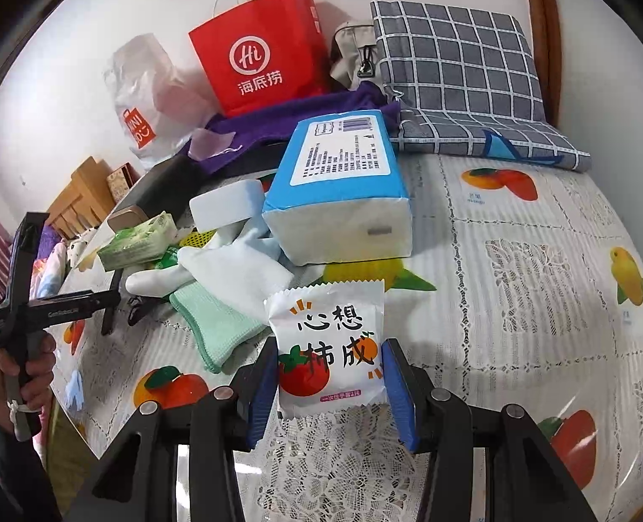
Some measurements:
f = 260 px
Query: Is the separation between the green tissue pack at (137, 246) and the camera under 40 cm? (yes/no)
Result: Yes.
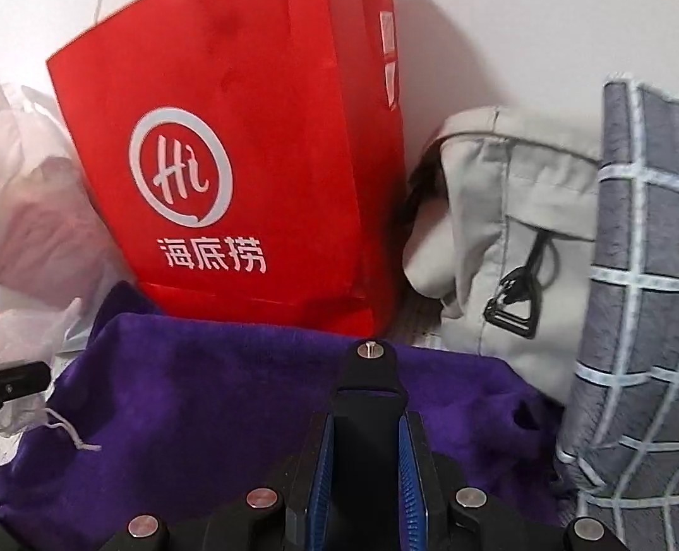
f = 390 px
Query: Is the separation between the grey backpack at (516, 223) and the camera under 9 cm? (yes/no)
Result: No.
